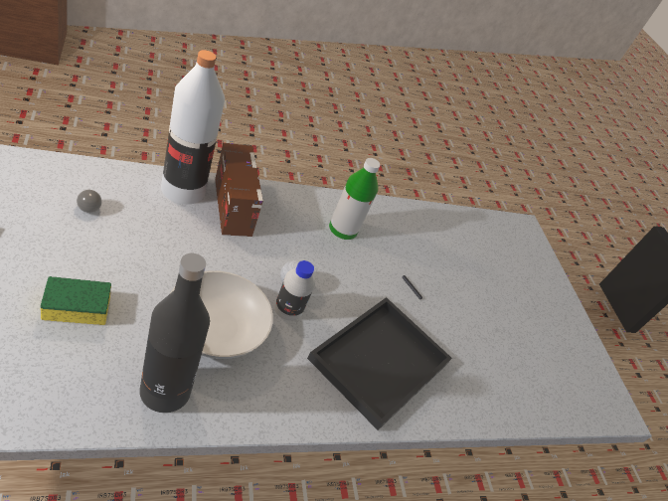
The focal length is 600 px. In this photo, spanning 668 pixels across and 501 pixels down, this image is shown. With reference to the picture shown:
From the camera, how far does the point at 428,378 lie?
107.9 centimetres

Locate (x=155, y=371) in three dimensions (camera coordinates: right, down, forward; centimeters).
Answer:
(-24.6, 16.6, 83.7)

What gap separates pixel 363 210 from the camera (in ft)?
4.053

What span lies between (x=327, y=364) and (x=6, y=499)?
1.024m

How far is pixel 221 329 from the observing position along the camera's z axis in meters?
1.036

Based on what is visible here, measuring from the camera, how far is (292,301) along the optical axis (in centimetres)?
106.1

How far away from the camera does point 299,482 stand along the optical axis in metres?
1.765

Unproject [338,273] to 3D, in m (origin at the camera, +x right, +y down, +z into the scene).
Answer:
(0.009, 0.047, 1.217)

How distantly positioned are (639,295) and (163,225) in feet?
7.363

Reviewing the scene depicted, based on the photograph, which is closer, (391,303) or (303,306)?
(303,306)

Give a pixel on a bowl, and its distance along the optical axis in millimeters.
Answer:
[234, 315], 1064 millimeters

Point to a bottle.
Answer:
(295, 291)

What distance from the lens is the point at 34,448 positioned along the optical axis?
32.34 inches

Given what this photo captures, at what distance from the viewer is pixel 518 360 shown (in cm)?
120.5

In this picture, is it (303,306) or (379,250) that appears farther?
(379,250)

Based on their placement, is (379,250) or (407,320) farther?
(379,250)

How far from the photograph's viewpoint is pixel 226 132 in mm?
2785

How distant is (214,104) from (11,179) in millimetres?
407

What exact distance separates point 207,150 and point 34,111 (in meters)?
1.713
